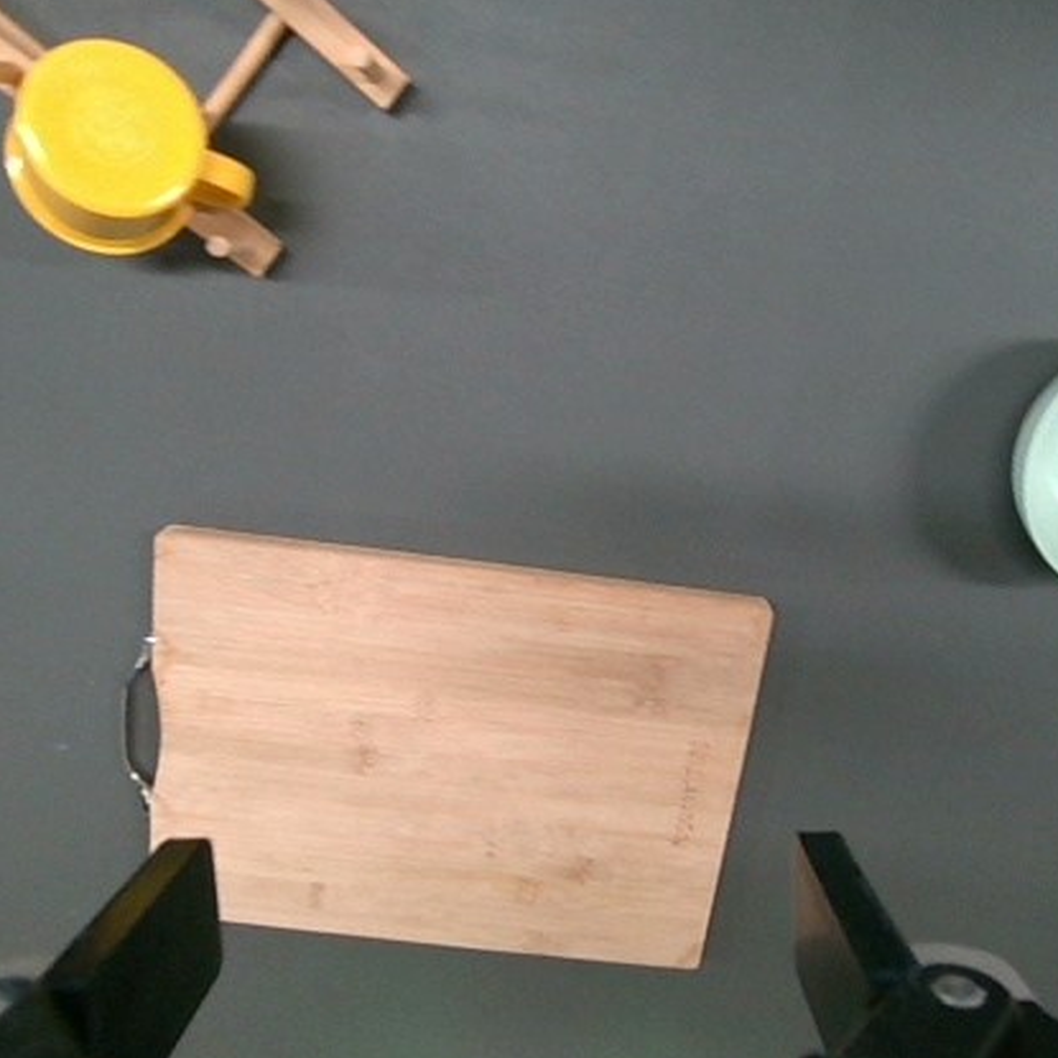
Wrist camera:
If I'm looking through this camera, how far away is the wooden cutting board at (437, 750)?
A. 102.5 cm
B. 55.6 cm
B
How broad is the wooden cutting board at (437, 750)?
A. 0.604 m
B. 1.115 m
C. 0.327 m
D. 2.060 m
C
